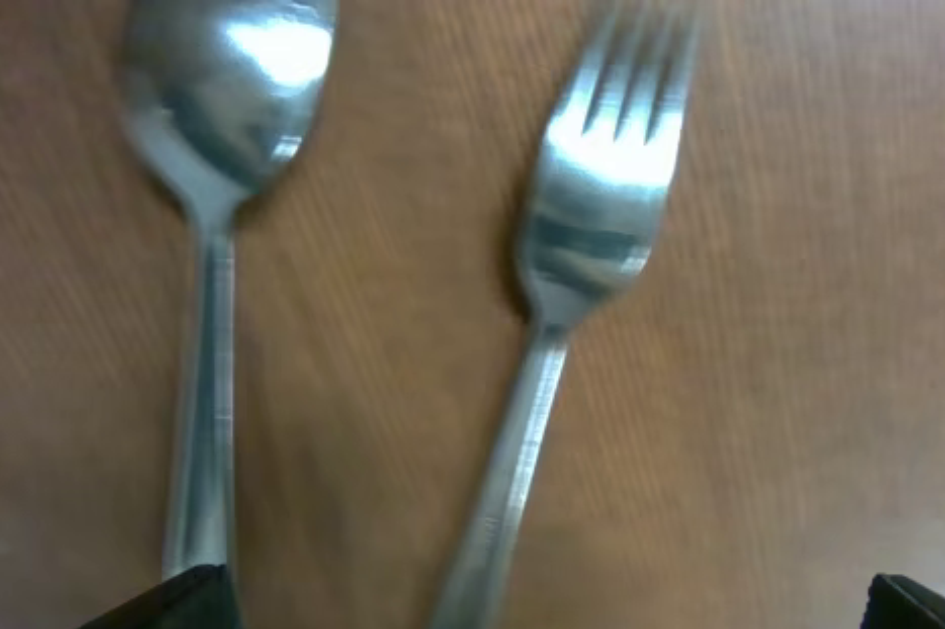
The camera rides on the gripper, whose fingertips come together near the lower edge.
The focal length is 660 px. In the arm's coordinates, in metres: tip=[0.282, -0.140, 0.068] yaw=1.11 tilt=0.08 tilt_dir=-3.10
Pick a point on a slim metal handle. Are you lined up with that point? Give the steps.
Slim metal handle: pixel (466, 607)
Where the gripper would land: (557, 390)
Error right in the image ≈ -0.025 m
Error up in the image ≈ -0.071 m
Image right, in the arm's axes = (cos(yaw), sin(yaw)) = (cos(1.11), sin(1.11)) = (0.445, 0.896)
Image up, in the arm's axes = (-sin(yaw), cos(yaw)) = (-0.896, 0.445)
Move = error right × image right + error up × image up = -0.025 × (0.445, 0.896) + (-0.071) × (-0.896, 0.445) = (0.052, -0.054) m
Goal = tip + move = (0.282, -0.140) + (0.052, -0.054) = (0.334, -0.194) m
Distance to move = √(0.052² + (-0.054)²) = 0.075 m
Lined up (within 0.02 m)? 0.075 ≥ 0.02, so no
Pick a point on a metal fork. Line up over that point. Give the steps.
Metal fork: pixel (606, 164)
Where the gripper would land: (557, 390)
Error right in the image ≈ 0.010 m
Error up in the image ≈ 0.055 m
Image right, in the arm's axes = (cos(yaw), sin(yaw)) = (cos(1.11), sin(1.11)) = (0.445, 0.896)
Image up, in the arm's axes = (-sin(yaw), cos(yaw)) = (-0.896, 0.445)
Move = error right × image right + error up × image up = 0.010 × (0.445, 0.896) + 0.055 × (-0.896, 0.445) = (-0.045, 0.033) m
Goal = tip + move = (0.282, -0.140) + (-0.045, 0.033) = (0.237, -0.107) m
Distance to move = √((-0.045)² + 0.033²) = 0.056 m
Lined up already (within 0.02 m)? 0.056 ≥ 0.02, so no
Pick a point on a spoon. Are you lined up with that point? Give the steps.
Spoon: pixel (223, 57)
Where the gripper would land: (557, 390)
Error right in the image ≈ -0.073 m
Error up in the image ≈ 0.078 m
Image right, in the arm's axes = (cos(yaw), sin(yaw)) = (cos(1.11), sin(1.11)) = (0.445, 0.896)
Image up, in the arm's axes = (-sin(yaw), cos(yaw)) = (-0.896, 0.445)
Move = error right × image right + error up × image up = -0.073 × (0.445, 0.896) + 0.078 × (-0.896, 0.445) = (-0.102, -0.031) m
Goal = tip + move = (0.282, -0.140) + (-0.102, -0.031) = (0.180, -0.171) m
Distance to move = √((-0.102)² + (-0.031)²) = 0.107 m
Lined up (within 0.02 m)? 0.107 ≥ 0.02, so no
